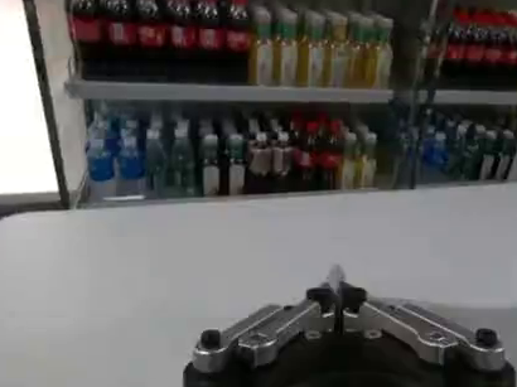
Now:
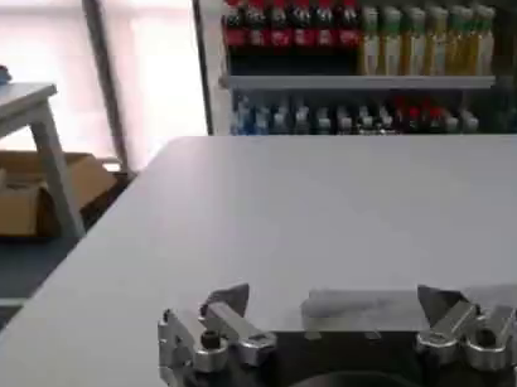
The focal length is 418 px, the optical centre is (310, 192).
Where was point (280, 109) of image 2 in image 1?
[152, 122]
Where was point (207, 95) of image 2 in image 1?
[49, 107]
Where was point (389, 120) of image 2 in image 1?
[284, 136]
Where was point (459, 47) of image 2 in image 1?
[357, 58]
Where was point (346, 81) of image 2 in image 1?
[234, 92]
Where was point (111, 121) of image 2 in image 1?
out of view
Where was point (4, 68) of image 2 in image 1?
out of view
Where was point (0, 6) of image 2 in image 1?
out of view
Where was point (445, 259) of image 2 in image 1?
out of view
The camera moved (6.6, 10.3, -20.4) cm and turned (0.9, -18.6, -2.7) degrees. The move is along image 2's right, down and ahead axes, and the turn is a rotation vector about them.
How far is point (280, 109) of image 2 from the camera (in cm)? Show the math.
Same point in image 1: (152, 122)
Lens distortion: small
Corrected for the turn = (152, 122) rotated by (-0.9, 18.6, 2.7) degrees = (298, 129)
Disparity in y = 129 − 109 = 20 px
Pixels from centre = 129 − 192 = -63 px
Depth = (focal length × move down − pixels from centre × move ahead) ÷ disparity = (418 × 10.3 − (-63) × (-20.4)) ÷ 20 = (4305.4 − 1285.2) ÷ 20 = 3020.2 ÷ 20 = 151.0 cm
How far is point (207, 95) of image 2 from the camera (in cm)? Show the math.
Same point in image 1: (49, 107)
Lens distortion: small
Corrected for the turn = (49, 107) rotated by (-0.9, 18.6, 2.7) degrees = (214, 117)
Disparity in y = 117 − 95 = 22 px
Pixels from centre = 117 − 192 = -75 px
Depth = (focal length × move down − pixels from centre × move ahead) ÷ disparity = (418 × 10.3 − (-75) × (-20.4)) ÷ 22 = (4305.4 − 1530) ÷ 22 = 2775.4 ÷ 22 = 126.2 cm
